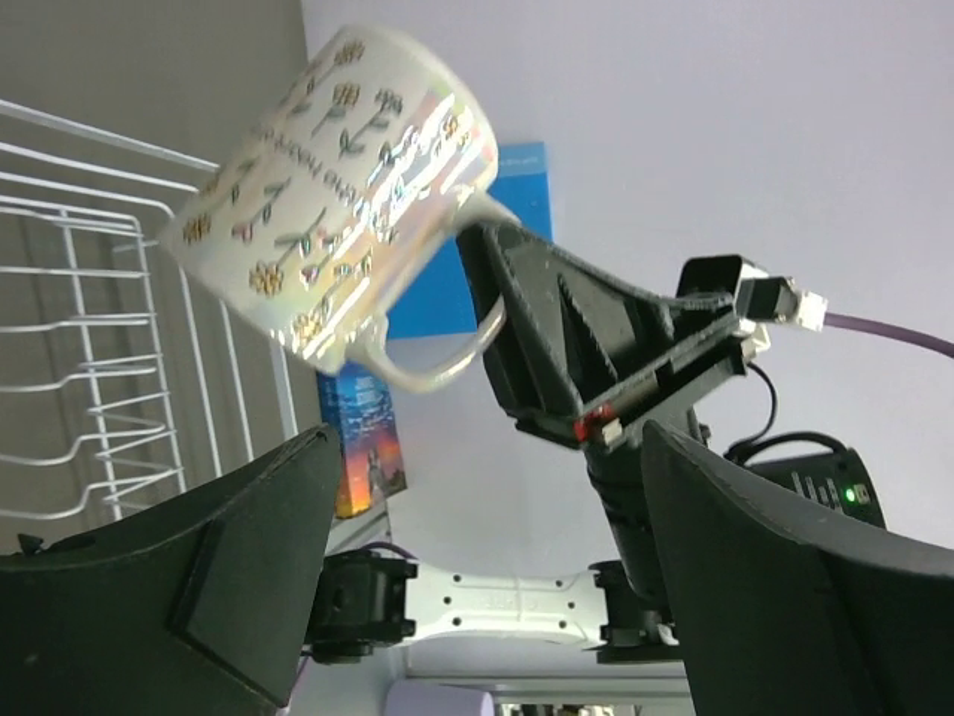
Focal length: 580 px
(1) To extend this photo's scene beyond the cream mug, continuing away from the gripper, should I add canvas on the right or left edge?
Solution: left
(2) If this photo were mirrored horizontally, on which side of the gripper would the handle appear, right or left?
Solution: right
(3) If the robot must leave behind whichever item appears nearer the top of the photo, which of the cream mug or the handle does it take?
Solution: the handle
